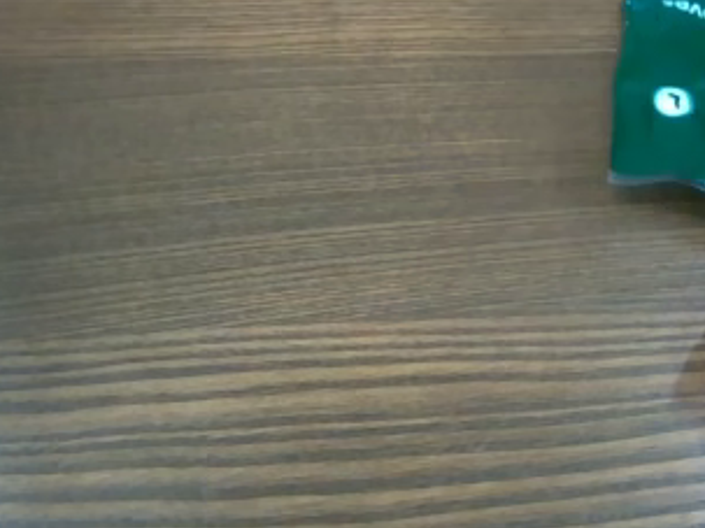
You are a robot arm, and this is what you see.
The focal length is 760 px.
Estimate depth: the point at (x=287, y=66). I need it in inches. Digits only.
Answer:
11.9
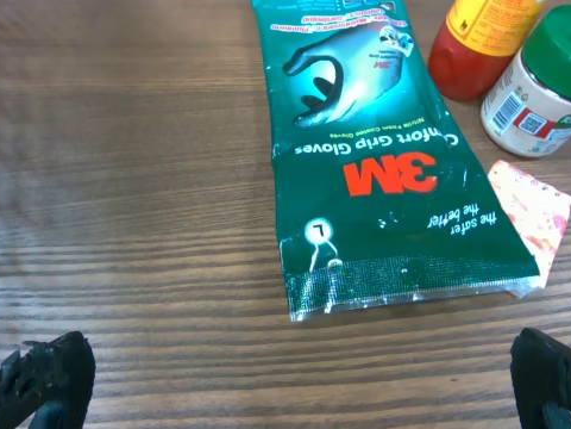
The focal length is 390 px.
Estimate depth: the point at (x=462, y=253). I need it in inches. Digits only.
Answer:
8.3
